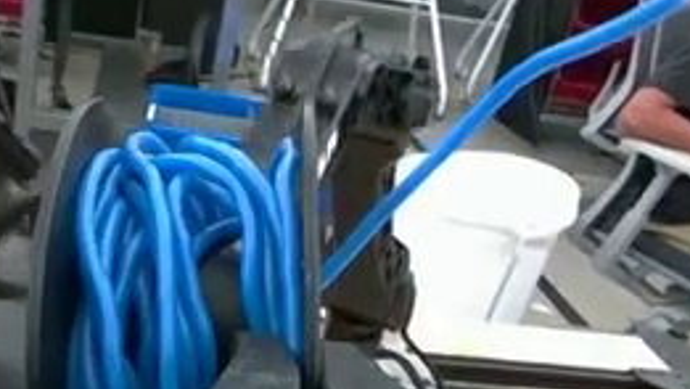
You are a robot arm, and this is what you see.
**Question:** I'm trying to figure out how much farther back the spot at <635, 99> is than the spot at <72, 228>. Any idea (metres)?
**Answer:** About 2.1 m further away.

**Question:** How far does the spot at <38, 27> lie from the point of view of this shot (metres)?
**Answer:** Roughly 2.4 m from the viewpoint.

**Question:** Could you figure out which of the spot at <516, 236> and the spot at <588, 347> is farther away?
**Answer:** The spot at <516, 236> lies farther out.

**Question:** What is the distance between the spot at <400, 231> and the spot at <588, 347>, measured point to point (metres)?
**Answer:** Looks like 0.9 m.

